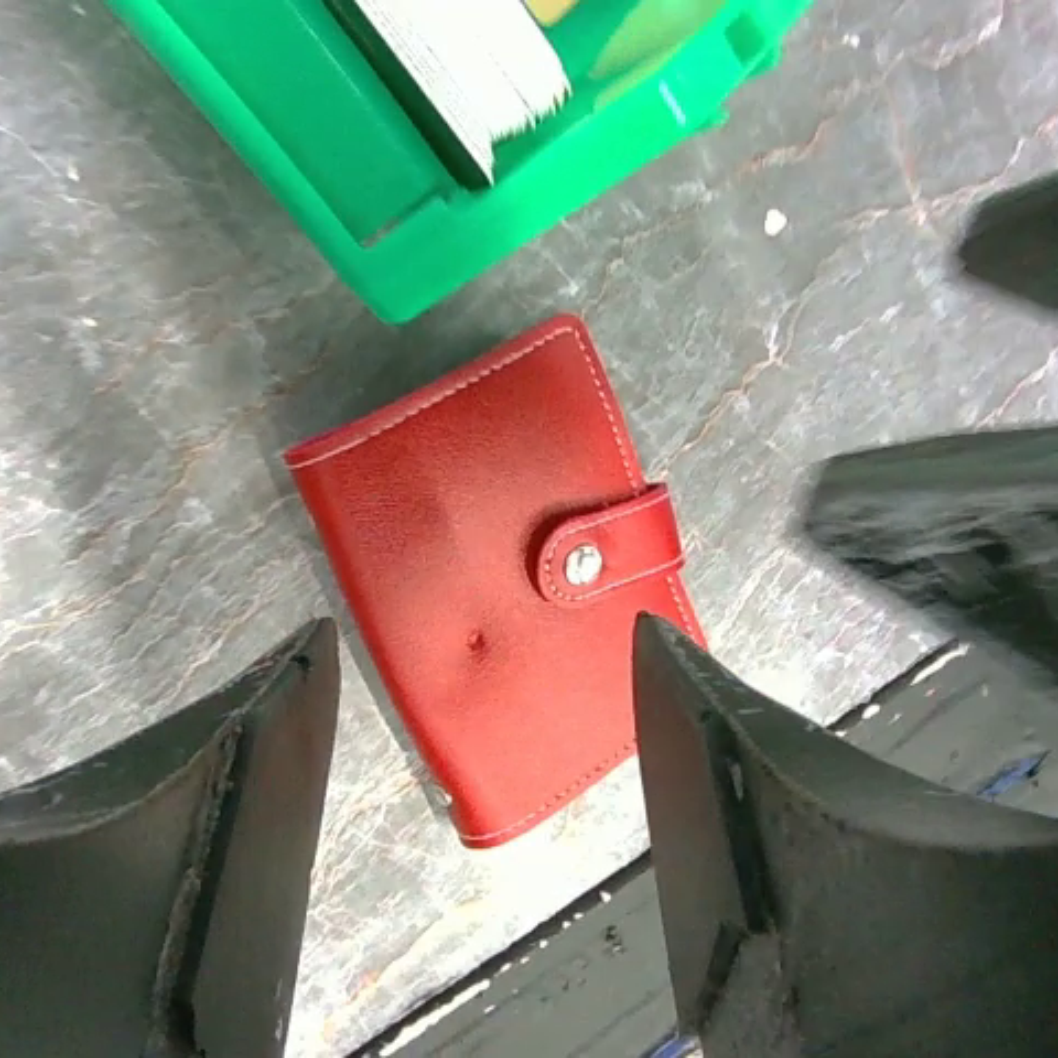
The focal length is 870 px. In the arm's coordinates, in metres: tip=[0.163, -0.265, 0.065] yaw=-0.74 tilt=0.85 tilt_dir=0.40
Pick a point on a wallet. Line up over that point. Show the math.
Wallet: pixel (499, 541)
Going straight down, the gripper lands at: (404, 603)
Offset right in the image ≈ 0.022 m
Offset up in the image ≈ 0.013 m
Image right, in the arm's axes = (cos(yaw), sin(yaw)) = (cos(-0.74), sin(-0.74)) = (0.738, -0.674)
Image up, in the arm's axes = (-sin(yaw), cos(yaw)) = (0.674, 0.738)
Move = offset right × image right + offset up × image up = 0.022 × (0.738, -0.674) + 0.013 × (0.674, 0.738) = (0.025, -0.005) m
Goal = tip + move = (0.163, -0.265) + (0.025, -0.005) = (0.188, -0.270) m
Distance to move = √(0.025² + (-0.005)²) = 0.025 m
Already lined up (within 0.02 m)? 0.025 ≥ 0.02, so no
